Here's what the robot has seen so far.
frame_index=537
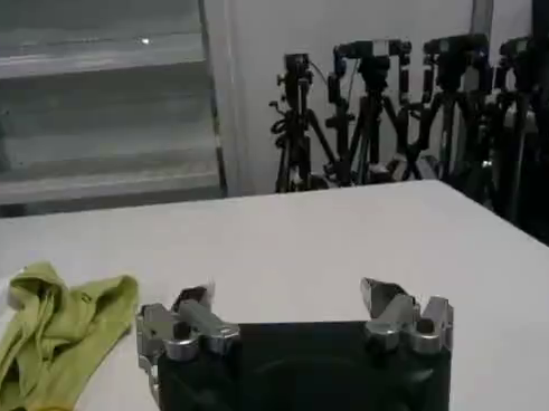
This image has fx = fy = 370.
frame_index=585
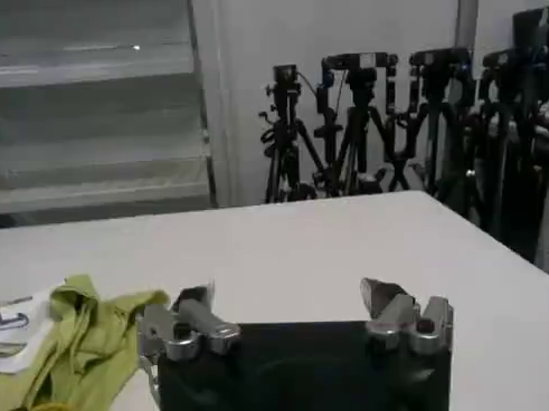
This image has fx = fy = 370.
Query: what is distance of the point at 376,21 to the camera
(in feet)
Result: 5.2
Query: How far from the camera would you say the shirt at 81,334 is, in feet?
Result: 1.2
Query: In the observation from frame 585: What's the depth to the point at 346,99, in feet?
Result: 4.9
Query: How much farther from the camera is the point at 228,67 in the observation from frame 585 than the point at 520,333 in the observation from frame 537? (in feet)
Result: 4.1
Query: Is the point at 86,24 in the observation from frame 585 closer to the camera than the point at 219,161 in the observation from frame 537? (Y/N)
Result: N
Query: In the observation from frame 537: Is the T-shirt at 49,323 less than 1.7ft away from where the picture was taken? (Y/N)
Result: Y
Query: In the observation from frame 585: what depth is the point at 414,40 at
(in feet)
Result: 5.3
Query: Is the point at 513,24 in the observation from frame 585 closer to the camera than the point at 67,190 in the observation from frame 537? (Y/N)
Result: N
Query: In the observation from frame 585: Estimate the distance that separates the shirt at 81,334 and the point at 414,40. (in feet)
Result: 5.6
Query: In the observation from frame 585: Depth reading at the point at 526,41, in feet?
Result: 5.0
